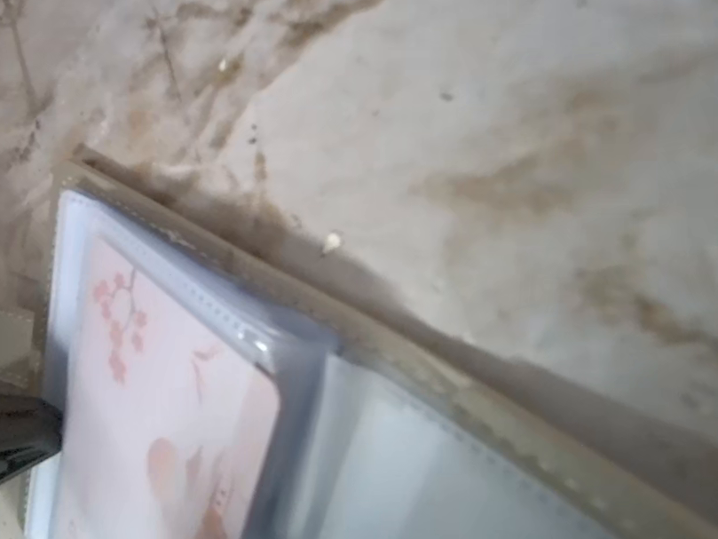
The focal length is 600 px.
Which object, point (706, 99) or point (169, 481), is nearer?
point (706, 99)

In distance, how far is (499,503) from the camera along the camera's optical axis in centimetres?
8.3

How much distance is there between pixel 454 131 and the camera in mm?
84

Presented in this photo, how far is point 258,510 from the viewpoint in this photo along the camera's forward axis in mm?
91

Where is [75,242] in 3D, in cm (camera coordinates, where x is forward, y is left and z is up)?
(11.5, 5.9, 0.5)

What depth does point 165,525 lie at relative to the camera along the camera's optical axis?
0.329 ft

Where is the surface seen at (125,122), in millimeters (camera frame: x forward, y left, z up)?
(118, 49, 29)

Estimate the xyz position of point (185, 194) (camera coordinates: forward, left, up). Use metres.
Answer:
(0.110, 0.033, 0.014)

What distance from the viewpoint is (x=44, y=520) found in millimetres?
136

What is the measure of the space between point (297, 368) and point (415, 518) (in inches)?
0.99

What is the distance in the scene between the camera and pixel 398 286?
90 mm

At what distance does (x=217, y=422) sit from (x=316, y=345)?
0.02 m

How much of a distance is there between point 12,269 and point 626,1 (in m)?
0.15

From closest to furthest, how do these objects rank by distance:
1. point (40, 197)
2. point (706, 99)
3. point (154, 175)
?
point (706, 99)
point (154, 175)
point (40, 197)

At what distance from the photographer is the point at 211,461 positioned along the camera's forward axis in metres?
0.09

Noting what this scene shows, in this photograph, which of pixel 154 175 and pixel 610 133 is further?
pixel 154 175

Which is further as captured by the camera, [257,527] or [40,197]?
[40,197]

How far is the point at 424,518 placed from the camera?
0.09 metres

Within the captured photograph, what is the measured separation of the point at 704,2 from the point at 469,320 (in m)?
0.04

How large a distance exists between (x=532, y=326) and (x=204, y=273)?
0.05 meters

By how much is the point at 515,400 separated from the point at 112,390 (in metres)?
0.07

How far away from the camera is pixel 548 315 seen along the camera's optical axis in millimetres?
81

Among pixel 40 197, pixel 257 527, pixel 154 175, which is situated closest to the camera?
pixel 257 527
